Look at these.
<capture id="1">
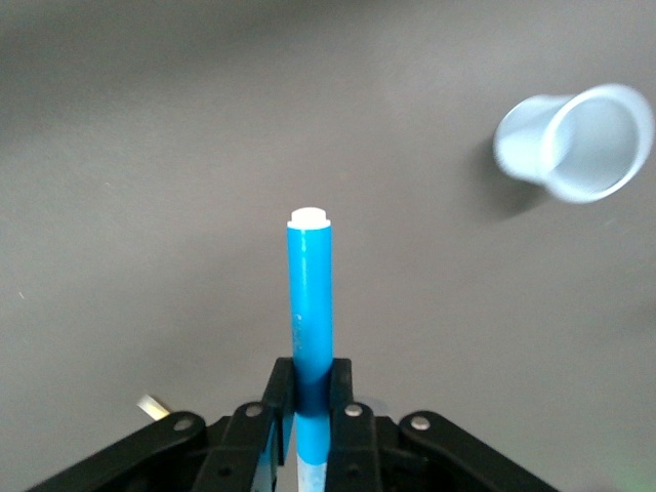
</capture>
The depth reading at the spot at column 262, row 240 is 43.1 cm.
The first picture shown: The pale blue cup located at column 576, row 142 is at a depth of 39.3 cm.
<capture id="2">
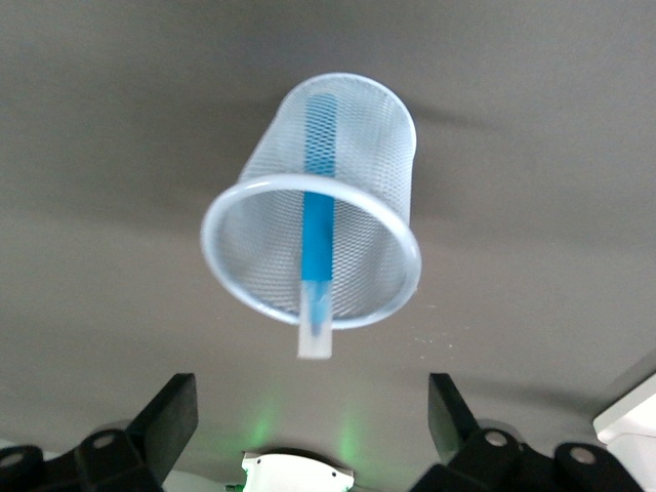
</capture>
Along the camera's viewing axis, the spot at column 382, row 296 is 18.4 cm out.
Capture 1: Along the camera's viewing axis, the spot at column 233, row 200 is 41.6 cm out.
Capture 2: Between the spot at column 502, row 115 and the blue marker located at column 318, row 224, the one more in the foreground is the blue marker located at column 318, row 224.
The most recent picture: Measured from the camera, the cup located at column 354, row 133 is 16.2 cm away.
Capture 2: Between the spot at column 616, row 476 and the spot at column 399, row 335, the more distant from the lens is the spot at column 399, row 335.
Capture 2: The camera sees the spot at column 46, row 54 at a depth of 21.7 cm.
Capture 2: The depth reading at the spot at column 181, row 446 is 13.4 cm.
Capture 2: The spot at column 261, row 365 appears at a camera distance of 44.4 cm.
